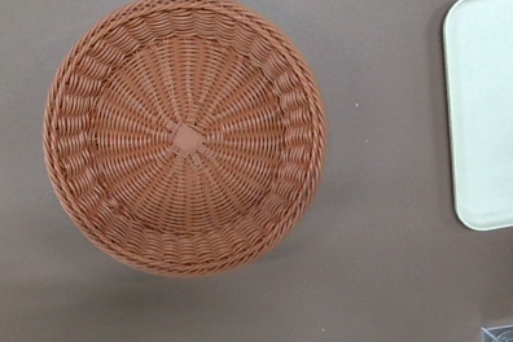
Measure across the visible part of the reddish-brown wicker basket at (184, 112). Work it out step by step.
Actual size ≈ 28.9 cm
Edge pixels: (44, 134), (324, 134)
Apparent size = 324 - 44 = 280 px
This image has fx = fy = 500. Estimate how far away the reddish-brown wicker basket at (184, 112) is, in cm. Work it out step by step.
Distance = focal length · actual size / apparent size = 500 · 28.9 / 280 = 51.6 cm
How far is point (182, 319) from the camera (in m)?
0.618
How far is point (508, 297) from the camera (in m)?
0.612
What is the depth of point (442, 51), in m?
0.553
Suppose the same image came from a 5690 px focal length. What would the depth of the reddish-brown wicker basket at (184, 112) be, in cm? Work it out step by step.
Distance = focal length · actual size / apparent size = 5690 · 28.9 / 280 = 587.3 cm
